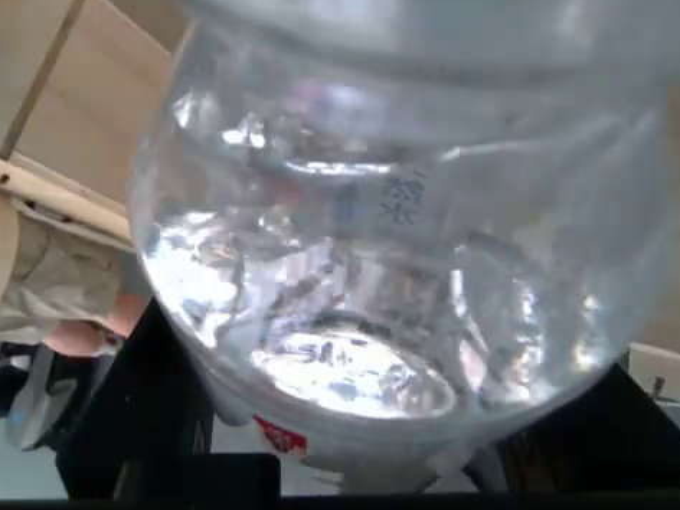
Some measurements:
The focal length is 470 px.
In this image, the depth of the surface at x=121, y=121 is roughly 847 millimeters.
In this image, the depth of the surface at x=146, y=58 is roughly 856 millimeters.
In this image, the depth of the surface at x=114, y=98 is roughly 828 millimeters.
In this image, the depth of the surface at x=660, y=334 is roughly 445 millimeters.
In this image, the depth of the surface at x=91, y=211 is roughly 851 millimeters.
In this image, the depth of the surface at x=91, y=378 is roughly 1781 millimeters.
